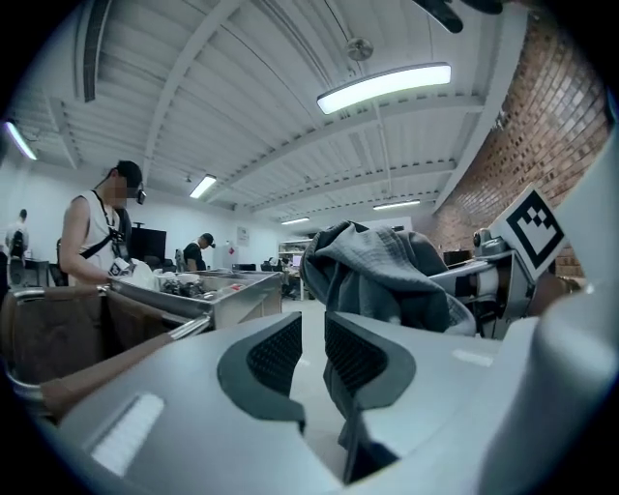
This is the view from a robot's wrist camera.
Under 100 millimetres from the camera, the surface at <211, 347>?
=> Yep.
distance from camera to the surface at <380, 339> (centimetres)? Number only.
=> 5.5
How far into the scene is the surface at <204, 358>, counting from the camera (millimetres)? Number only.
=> 40
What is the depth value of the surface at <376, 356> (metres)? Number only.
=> 0.052
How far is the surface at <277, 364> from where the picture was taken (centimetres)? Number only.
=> 6.8
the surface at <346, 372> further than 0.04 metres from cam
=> Yep.
